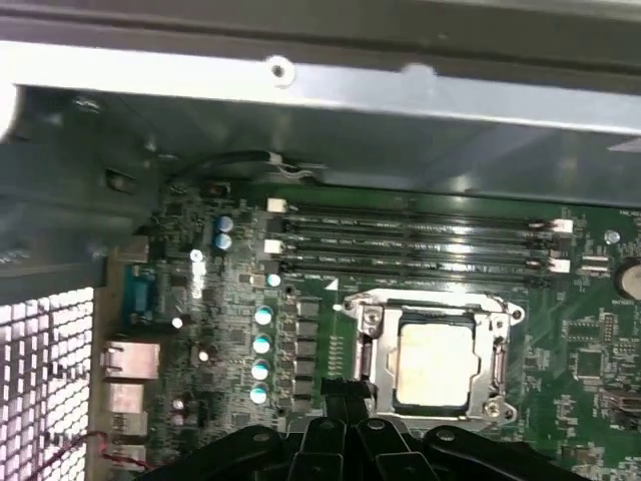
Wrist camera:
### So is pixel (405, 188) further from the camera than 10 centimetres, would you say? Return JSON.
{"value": true}

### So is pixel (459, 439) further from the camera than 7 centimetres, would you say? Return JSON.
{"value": true}

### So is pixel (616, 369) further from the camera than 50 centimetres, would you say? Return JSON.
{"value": false}

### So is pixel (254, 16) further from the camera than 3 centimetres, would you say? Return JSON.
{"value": true}

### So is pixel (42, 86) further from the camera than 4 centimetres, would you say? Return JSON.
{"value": true}

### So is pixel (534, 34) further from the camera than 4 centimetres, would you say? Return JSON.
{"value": true}

